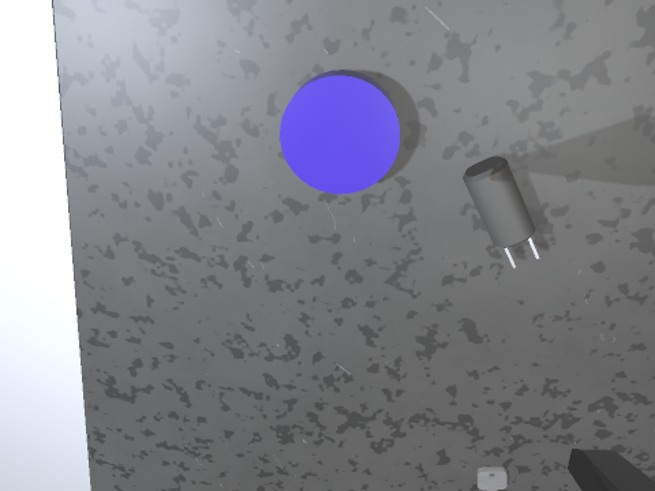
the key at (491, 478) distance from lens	365 millimetres
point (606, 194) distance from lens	259 millimetres
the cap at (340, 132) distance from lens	238 millimetres
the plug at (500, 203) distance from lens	246 millimetres
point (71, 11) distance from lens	237 millimetres
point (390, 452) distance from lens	367 millimetres
